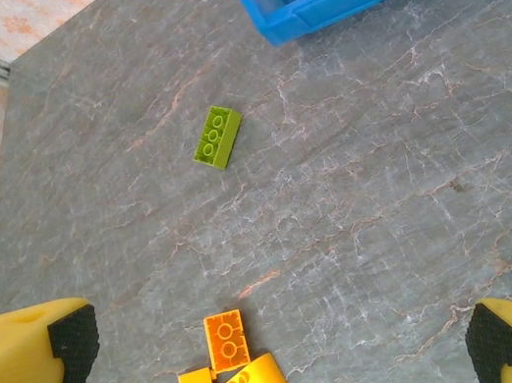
Longest side of the green lego at 222,123 — how long, in inches? 2.5 in.
Compare the depth of the green lego at 222,123 and the blue bin at 283,17. Which is farther? The green lego.
